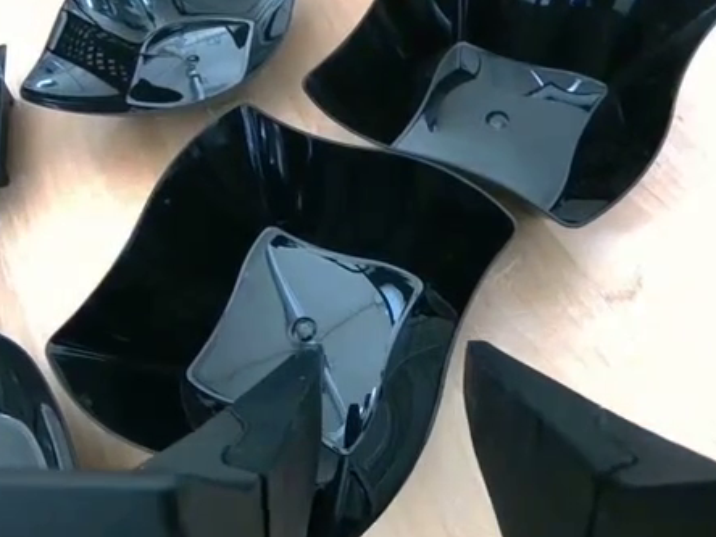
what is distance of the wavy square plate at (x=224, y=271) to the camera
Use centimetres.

That's 15.8 cm.

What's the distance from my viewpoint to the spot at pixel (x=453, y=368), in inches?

That's 5.6 in.

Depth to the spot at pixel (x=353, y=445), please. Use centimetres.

The camera is 13.3 cm from the spot at pixel (x=353, y=445).

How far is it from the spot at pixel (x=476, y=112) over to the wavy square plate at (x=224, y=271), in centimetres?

Approximately 9.8 cm.

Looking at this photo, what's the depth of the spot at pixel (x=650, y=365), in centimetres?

13.6 cm or so.

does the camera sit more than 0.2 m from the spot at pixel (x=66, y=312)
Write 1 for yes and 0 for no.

0

